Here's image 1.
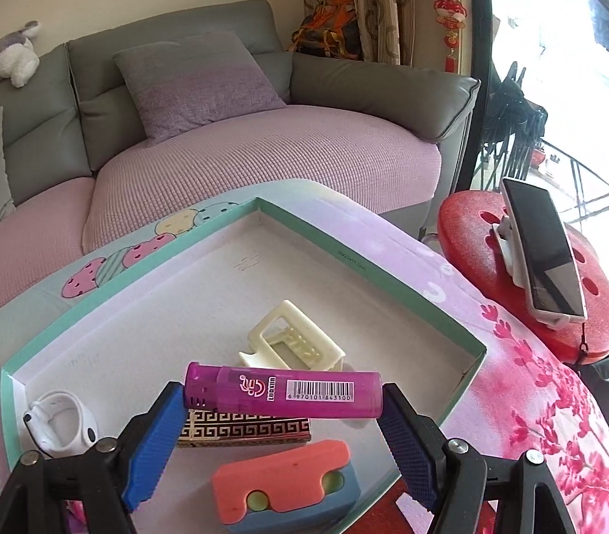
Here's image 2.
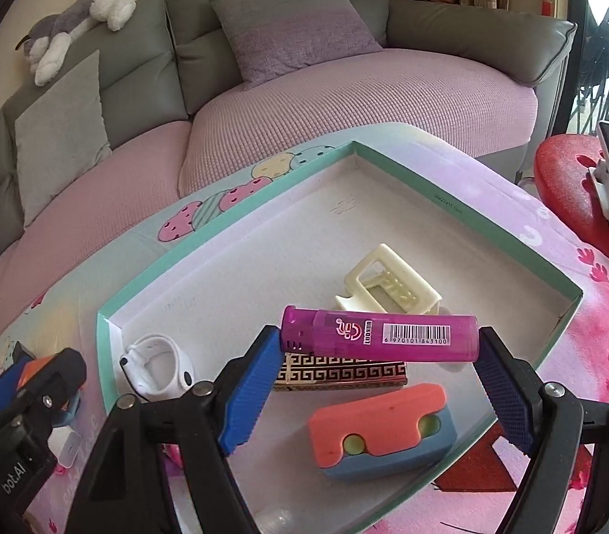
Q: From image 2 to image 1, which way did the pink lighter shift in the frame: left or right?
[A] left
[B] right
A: A
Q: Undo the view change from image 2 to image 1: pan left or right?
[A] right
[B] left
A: B
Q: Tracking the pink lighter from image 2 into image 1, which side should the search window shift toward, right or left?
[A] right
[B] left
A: B
